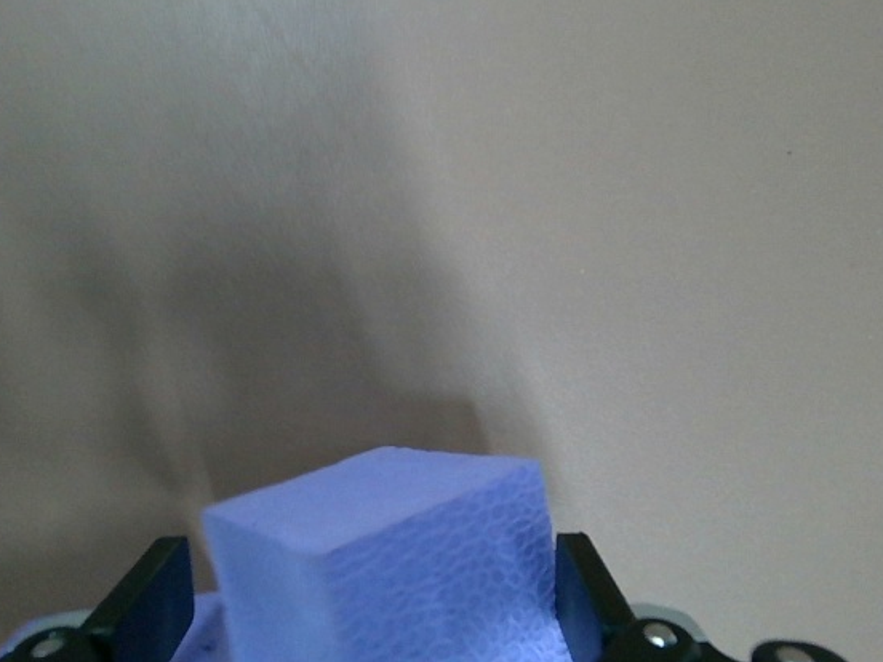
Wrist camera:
* **gripper tip distance to the purple block @ (397, 574):** 4 cm
